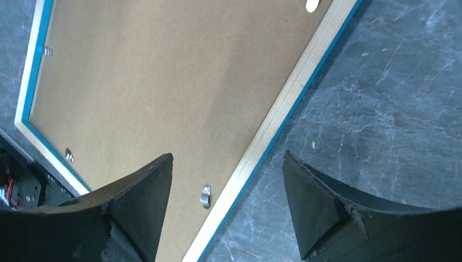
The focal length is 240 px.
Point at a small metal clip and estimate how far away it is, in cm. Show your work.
Location: (206, 188)
Endpoints: (205, 207), (206, 184)
Size in the image = sqrt((206 - 205)^2 + (207 - 184)^2) = 23 px
True size ≈ 2.3 cm
Distance from the camera = focal length * true size / size in the image = 240 * 2.3 / 23 = 24.0 cm
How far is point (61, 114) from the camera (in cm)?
31.4
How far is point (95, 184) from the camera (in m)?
0.294
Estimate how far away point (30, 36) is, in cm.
34.1
